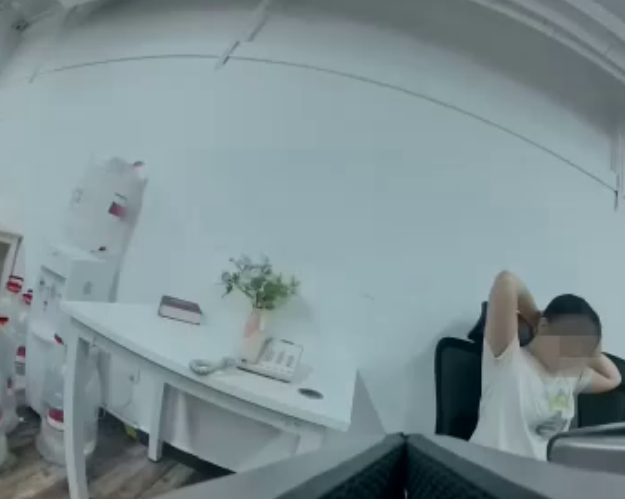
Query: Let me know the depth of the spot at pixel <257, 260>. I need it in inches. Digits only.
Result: 45.4
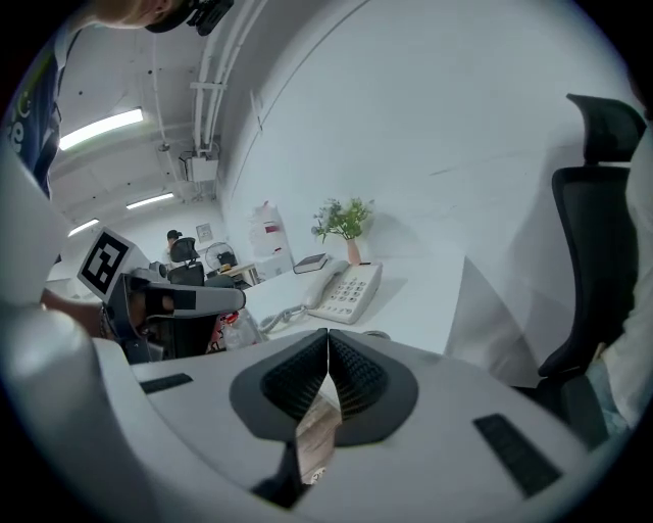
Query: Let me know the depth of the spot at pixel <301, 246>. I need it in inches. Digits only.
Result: 50.7
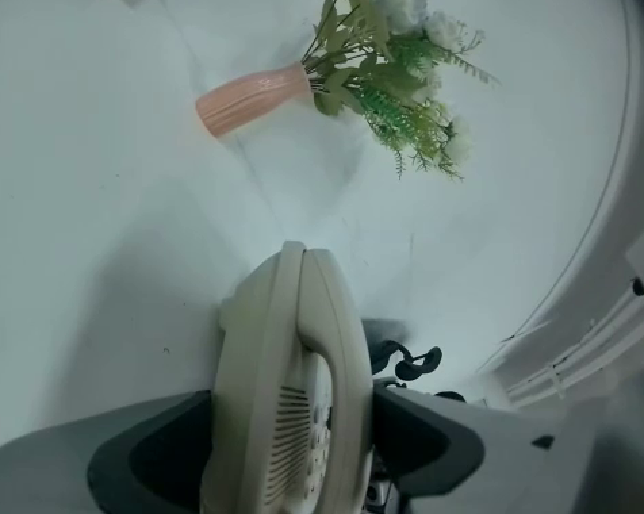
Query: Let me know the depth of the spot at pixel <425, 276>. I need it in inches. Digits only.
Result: 25.4
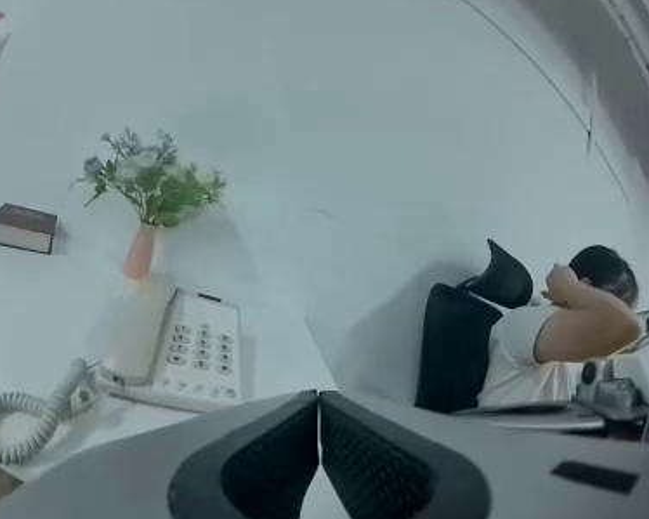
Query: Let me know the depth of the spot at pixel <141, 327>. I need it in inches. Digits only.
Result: 9.7
